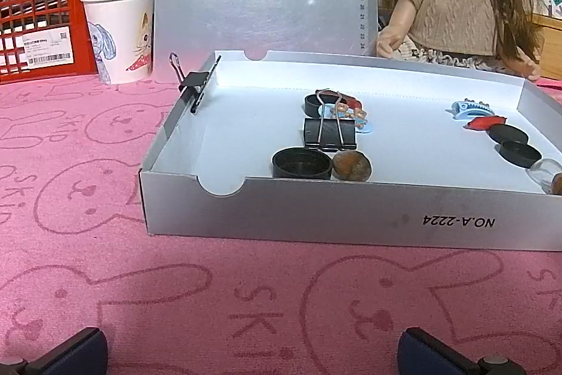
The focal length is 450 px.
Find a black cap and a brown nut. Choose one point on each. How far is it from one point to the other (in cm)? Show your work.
Black cap: at (301, 163), depth ≈ 25.3 cm
Brown nut: at (351, 165), depth ≈ 24.3 cm
Gap across the image ≈ 2.7 cm
Depth gap = 25.3 − 24.3 = 1.0 cm
Distance = √(gap across the image² + depth gap²) = √(2.7² + 1.0²) = 2.9 cm
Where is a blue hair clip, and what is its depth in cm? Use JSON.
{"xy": [472, 109], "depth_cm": 33.7}
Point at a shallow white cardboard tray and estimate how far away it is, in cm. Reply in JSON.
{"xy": [403, 223], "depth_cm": 19.7}
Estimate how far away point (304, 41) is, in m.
0.412
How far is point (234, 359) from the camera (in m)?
0.155
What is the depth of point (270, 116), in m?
0.326
